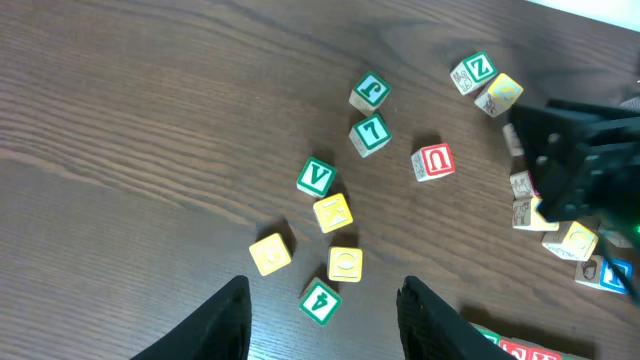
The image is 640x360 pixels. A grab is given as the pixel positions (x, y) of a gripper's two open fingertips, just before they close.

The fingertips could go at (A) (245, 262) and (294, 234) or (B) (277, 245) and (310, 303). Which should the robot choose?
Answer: A

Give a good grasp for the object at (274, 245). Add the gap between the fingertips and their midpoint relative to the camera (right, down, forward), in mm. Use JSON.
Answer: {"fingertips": [[248, 265], [296, 240]], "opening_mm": 53, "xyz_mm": [-49, 72, 321]}

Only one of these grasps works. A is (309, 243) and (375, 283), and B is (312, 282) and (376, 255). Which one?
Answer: A

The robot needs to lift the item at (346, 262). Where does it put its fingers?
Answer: [[319, 260], [364, 265]]

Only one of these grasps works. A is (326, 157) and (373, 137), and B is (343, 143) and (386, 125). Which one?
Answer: B

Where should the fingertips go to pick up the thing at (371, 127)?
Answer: [[334, 153], [399, 125]]

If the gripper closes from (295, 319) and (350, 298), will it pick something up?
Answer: Yes

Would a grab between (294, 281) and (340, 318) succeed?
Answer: Yes

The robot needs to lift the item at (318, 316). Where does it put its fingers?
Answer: [[297, 280], [340, 315]]

